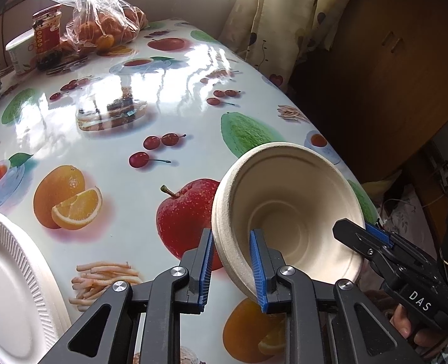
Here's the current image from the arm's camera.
Query: Is it more than 400 millimetres from the camera to the paper-pulp bowl seen at x=289, y=213? Return a boolean.
Result: false
Query: Which sits closer to the camera, pixel x=177, y=109 or the fruit-printed table seen at x=112, y=150, in this frame?
Result: fruit-printed table seen at x=112, y=150
Query: How far off is pixel x=318, y=243 from whoever took this picture in millimetres? Leave out the unit.
Result: 157
Query: Distance of the fruit-printed table seen at x=112, y=150 relative to the paper-pulp bowl seen at x=289, y=213 in millimetres? Leave out the unit.
Result: 187
Query: Distance from camera to pixel x=231, y=334: does it exceed 74 millimetres? Return a boolean.
Result: true
